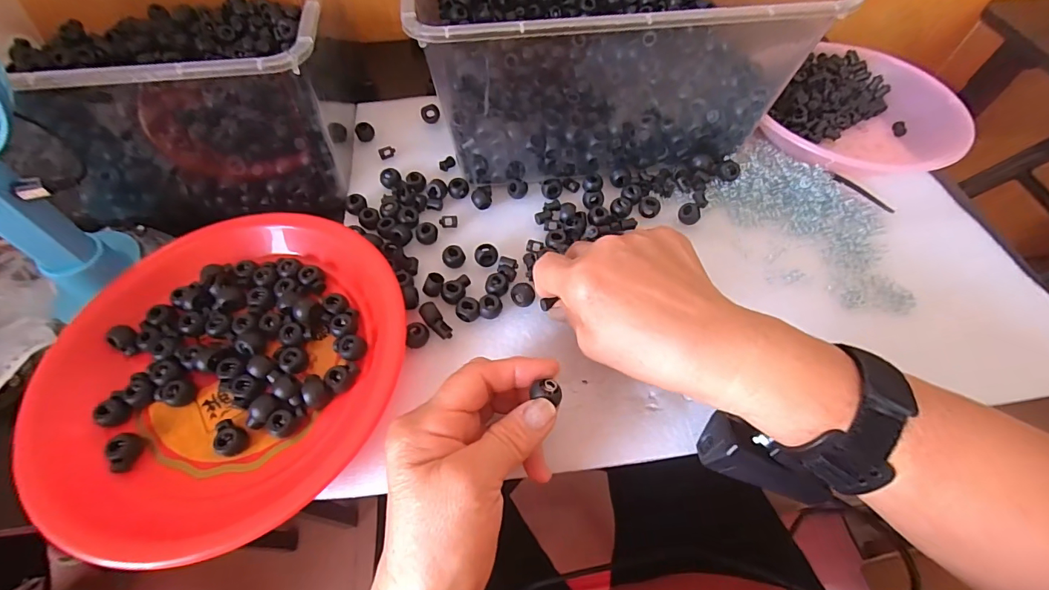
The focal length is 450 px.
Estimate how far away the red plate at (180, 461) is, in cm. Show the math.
Endpoints: (26, 390), (394, 390)
Actual size ≈ 23.9 cm
Apparent size = 394 - 26 = 368 px
Depth = focal length × actual size / apparent size = 450 × 23.9 / 368 = 29.2 cm
